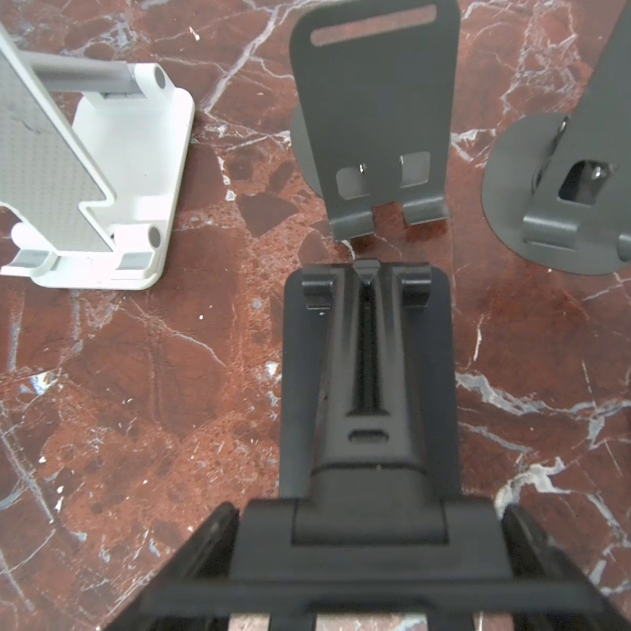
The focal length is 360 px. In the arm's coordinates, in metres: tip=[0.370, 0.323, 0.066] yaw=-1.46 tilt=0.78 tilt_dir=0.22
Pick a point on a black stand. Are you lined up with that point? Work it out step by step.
Black stand: pixel (373, 537)
Where the gripper would land, going straight down: (360, 521)
Offset right in the picture ≈ 0.005 m
Offset up in the picture ≈ 0.002 m
Picture right, in the arm's axes = (cos(yaw), sin(yaw)) = (cos(-1.46), sin(-1.46)) = (0.111, -0.994)
Picture up, in the arm's axes = (-sin(yaw), cos(yaw)) = (0.994, 0.111)
Move = offset right × picture right + offset up × picture up = 0.005 × (0.111, -0.994) + 0.002 × (0.994, 0.111) = (0.003, -0.005) m
Target = tip + move = (0.370, 0.323) + (0.003, -0.005) = (0.373, 0.318) m
Length of the move = √(0.003² + (-0.005)²) = 0.006 m
Lined up (within 0.02 m)? 0.006 < 0.02, so yes
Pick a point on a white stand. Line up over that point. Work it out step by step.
White stand: pixel (89, 182)
Where the gripper would land, going straight down: (360, 521)
Offset right in the picture ≈ -0.105 m
Offset up in the picture ≈ 0.107 m
Picture right, in the arm's axes = (cos(yaw), sin(yaw)) = (cos(-1.46), sin(-1.46)) = (0.111, -0.994)
Picture up, in the arm's axes = (-sin(yaw), cos(yaw)) = (0.994, 0.111)
Move = offset right × picture right + offset up × picture up = -0.105 × (0.111, -0.994) + 0.107 × (0.994, 0.111) = (0.095, 0.116) m
Target = tip + move = (0.370, 0.323) + (0.095, 0.116) = (0.465, 0.439) m
Length of the move = √(0.095² + 0.116²) = 0.150 m
Already lined up (within 0.02 m)? 0.150 ≥ 0.02, so no
